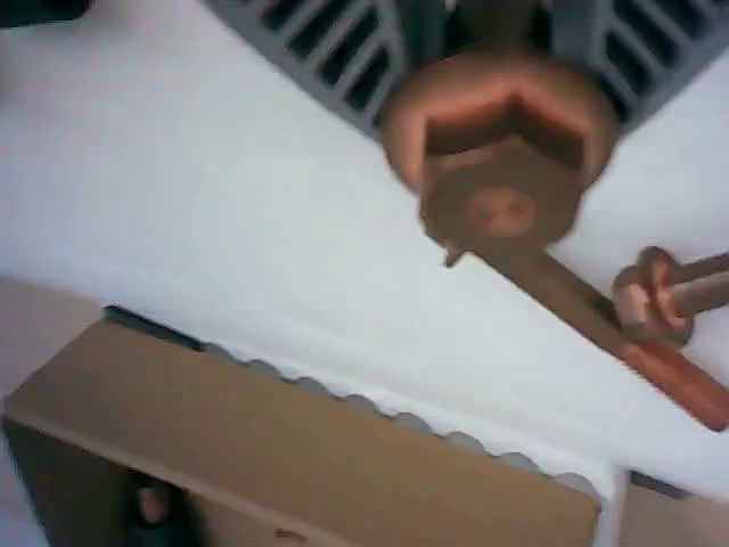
Relative to the camera, the spot at (664, 229) sits at a depth of 6 cm.
Seen from the camera, the spot at (596, 228) lies at a depth of 6 cm.
Taking depth into account, the spot at (596, 228) and the spot at (697, 357) are 2 cm apart.
The photo places the spot at (697, 357) at a depth of 6 cm.
The distance between the camera and the spot at (595, 221) comes out to 6 cm.
In camera coordinates, the spot at (576, 247) has a depth of 7 cm.
Relative to the camera, the spot at (614, 199) sits at a depth of 6 cm.
In camera coordinates, the spot at (715, 397) has a depth of 6 cm.
